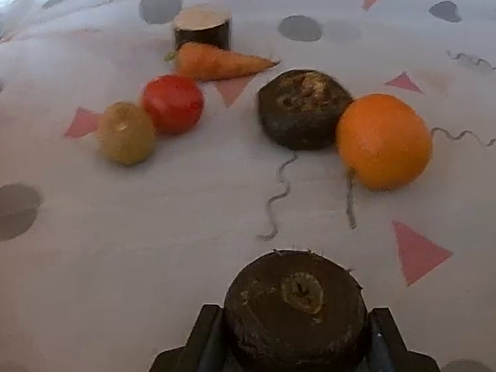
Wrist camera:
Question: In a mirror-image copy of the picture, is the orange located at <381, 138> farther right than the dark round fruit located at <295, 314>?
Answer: no

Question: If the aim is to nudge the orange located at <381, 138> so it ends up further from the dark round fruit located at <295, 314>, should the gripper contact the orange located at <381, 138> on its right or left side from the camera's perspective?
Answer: left

